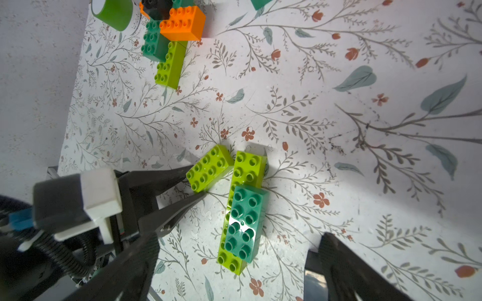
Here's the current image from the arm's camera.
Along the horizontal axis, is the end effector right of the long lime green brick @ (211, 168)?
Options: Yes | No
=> Yes
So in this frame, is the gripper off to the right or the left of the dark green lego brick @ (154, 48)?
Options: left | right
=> right
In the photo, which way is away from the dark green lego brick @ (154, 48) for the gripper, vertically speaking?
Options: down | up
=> down
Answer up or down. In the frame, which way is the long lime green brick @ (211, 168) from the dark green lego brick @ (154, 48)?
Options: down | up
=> down
